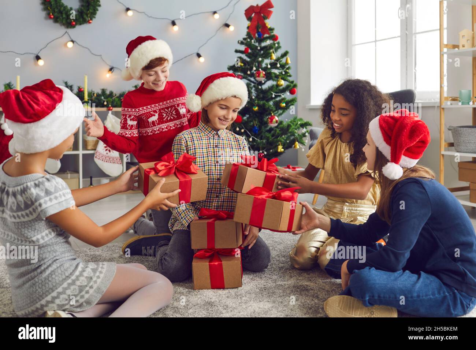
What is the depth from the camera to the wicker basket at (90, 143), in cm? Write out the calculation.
Edge pixels: (83, 134), (95, 149)
Actual span across the view ~ 18.5 cm
Span in pixels = sqrt((95 - 83)**2 + (149 - 134)**2) = 19 px
Focal length ~ 430 px
Distance = focal length * actual span / span in pixels = 430 * 18.5 / 19 = 418.7 cm
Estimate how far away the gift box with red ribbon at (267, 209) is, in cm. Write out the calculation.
Edge pixels: (235, 208), (302, 212)
Actual span across the view ~ 24.7 cm
Span in pixels = sqrt((302 - 235)**2 + (212 - 208)**2) = 67 px
Distance = focal length * actual span / span in pixels = 430 * 24.7 / 67 = 158.5 cm
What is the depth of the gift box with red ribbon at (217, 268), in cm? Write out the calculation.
Edge pixels: (192, 268), (242, 268)
Actual span across the view ~ 20.4 cm
Span in pixels = 242 - 192 = 50 px
Distance = focal length * actual span / span in pixels = 430 * 20.4 / 50 = 175.4 cm
